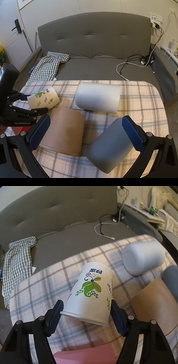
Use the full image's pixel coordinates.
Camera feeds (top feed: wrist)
Length of the white cup at (97, 97) (longest side)? Use cm. Number only.
=> 9.9
The white cup at (97, 97) or the grey sofa at (93, 42): which one is nearer the camera?
=> white cup
Width across the white cup at (97, 97), please. Use cm. Number only.
=> 6.6
Of the checked cloth at (46, 67) and the grey cup at (110, 147), which has the smaller depth?
=> grey cup
